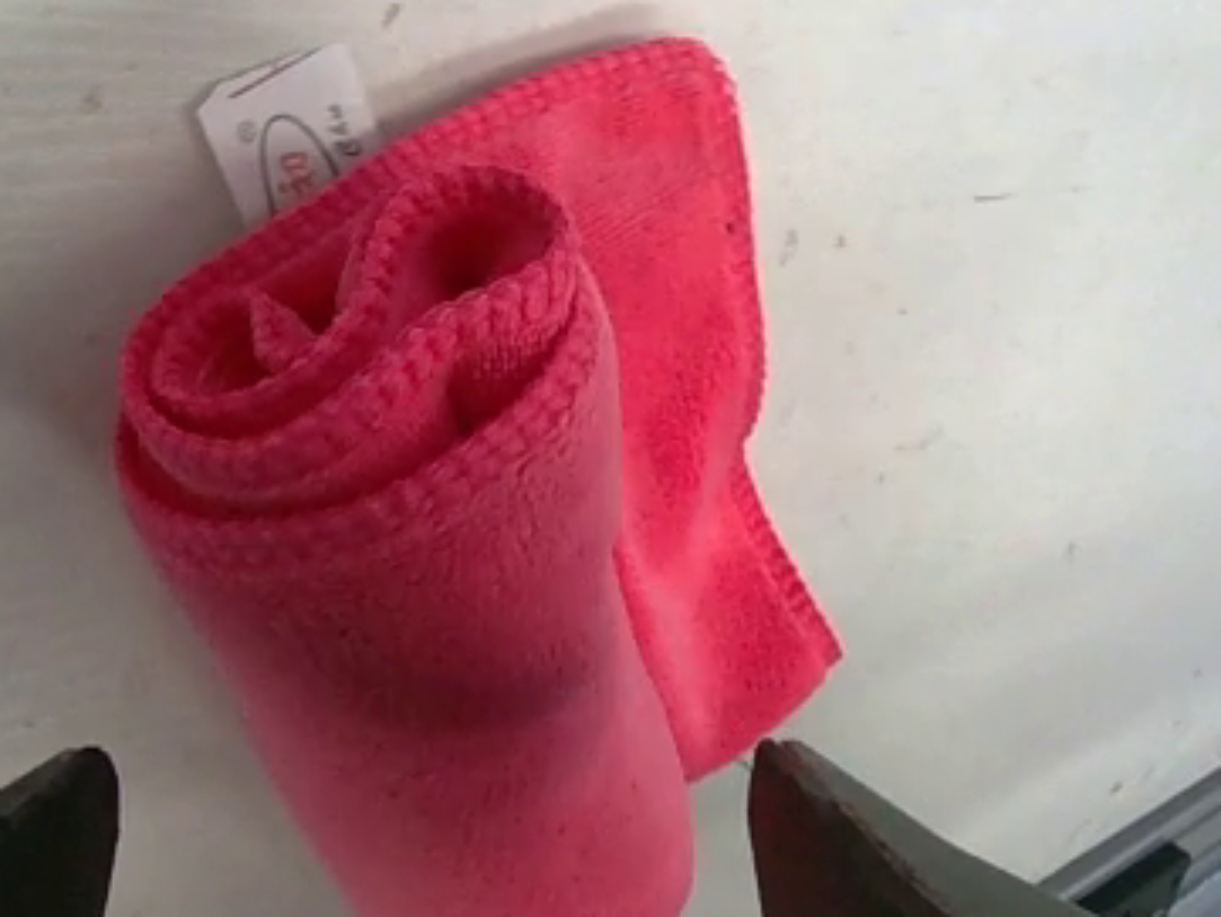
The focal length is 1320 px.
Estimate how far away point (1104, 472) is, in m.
0.377
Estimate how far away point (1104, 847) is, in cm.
53.5
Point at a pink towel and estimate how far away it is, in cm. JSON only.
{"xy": [438, 421], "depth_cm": 14.6}
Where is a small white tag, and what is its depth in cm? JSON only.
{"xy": [289, 123], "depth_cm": 17.8}
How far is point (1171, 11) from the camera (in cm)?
29.4
